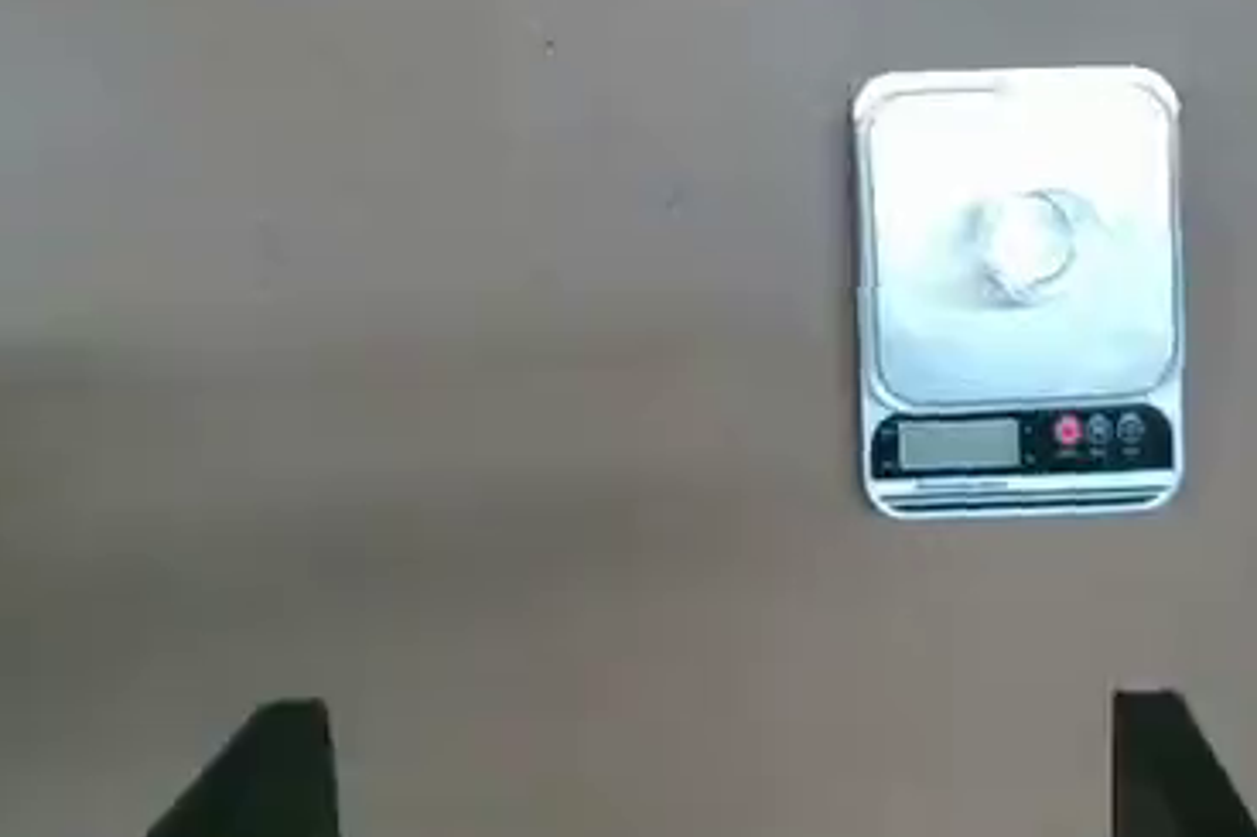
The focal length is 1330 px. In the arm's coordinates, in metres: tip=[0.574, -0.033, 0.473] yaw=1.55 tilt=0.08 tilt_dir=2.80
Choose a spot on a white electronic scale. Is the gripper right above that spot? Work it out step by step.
White electronic scale: at (1019, 288)
Where the gripper would land: (768, 313)
Offset right in the image ≈ 0.112 m
Offset up in the image ≈ 0.013 m
Image right, in the arm's axes = (cos(yaw), sin(yaw)) = (cos(1.55), sin(1.55)) = (0.021, 1.000)
Image up, in the arm's axes = (-sin(yaw), cos(yaw)) = (-1.000, 0.021)
Move = offset right * image right + offset up * image up = 0.112 * (0.021, 1.000) + 0.013 * (-1.000, 0.021) = (-0.011, 0.112) m
Goal = tip + move = (0.574, -0.033) + (-0.011, 0.112) = (0.563, 0.079) m
Length of the move = sqrt((-0.011)^2 + 0.112^2) = 0.113 m
Lined up (within 0.02 m)? 0.113 >= 0.02, so no
